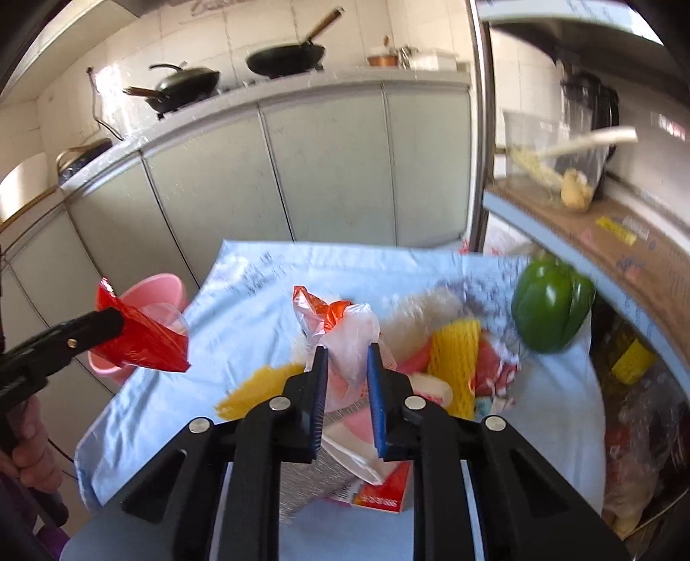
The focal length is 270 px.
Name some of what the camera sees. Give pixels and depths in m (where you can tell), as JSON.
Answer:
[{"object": "yellow foam net", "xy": [457, 358]}, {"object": "pink bin", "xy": [150, 291], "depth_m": 0.413}, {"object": "green pepper", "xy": [553, 306], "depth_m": 0.174}, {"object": "red box", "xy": [384, 492], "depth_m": 0.133}]

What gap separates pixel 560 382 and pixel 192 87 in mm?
1199

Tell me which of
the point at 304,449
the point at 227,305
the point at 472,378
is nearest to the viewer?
the point at 304,449

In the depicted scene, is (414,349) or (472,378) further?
(414,349)

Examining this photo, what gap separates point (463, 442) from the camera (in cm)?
6.4

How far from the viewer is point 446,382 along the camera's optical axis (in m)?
0.160

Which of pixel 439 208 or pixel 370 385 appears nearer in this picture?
pixel 370 385

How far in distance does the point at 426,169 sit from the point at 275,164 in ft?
1.813

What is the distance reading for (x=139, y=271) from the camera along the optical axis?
756 millimetres

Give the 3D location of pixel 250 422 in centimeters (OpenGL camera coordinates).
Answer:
(-2.8, -4.1, -6.8)

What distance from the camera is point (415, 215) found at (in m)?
1.023

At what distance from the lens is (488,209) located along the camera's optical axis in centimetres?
46.6

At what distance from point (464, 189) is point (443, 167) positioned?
16.6cm

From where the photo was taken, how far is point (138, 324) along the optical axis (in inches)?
4.85

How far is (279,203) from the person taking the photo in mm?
821

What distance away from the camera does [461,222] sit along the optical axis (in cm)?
112.4

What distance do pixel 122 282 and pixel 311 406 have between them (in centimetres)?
107.1

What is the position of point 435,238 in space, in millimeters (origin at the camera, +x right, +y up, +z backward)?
(396, 204, -1127)
